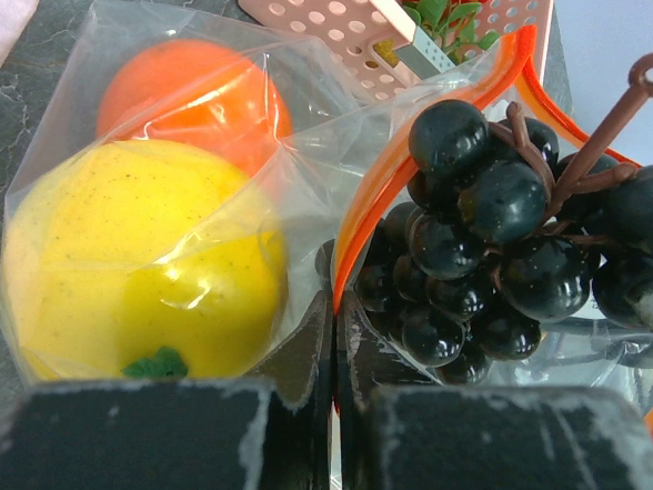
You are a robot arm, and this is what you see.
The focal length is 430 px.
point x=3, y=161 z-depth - 16.9 centimeters.
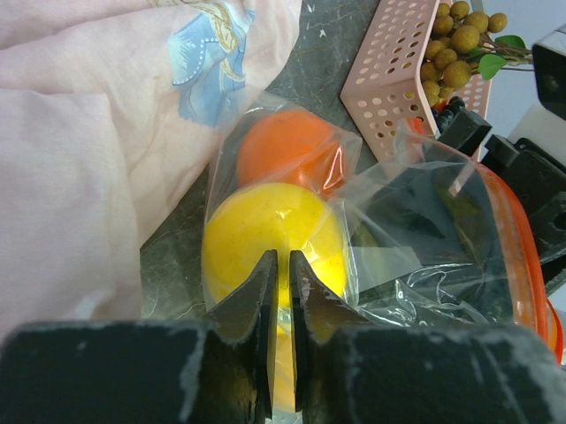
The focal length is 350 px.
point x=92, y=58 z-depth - 14.6 centimeters.
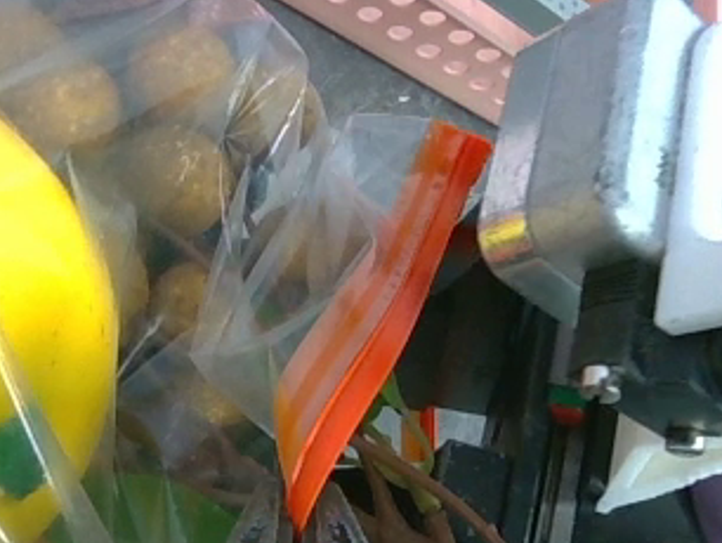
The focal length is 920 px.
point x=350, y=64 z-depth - 35.0 centimeters.
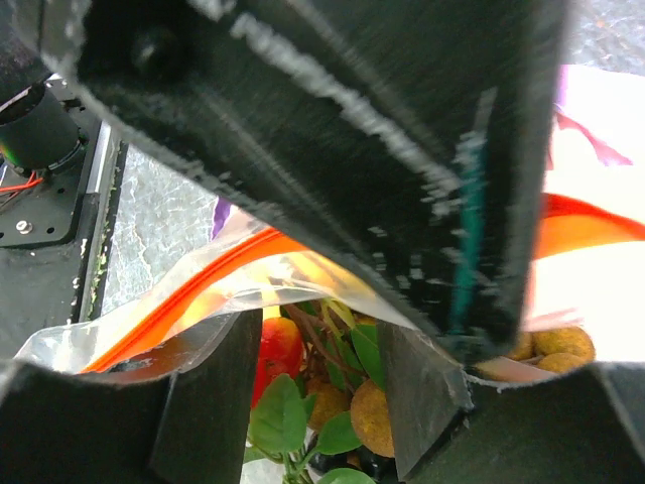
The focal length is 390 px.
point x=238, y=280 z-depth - 9.8 centimeters.
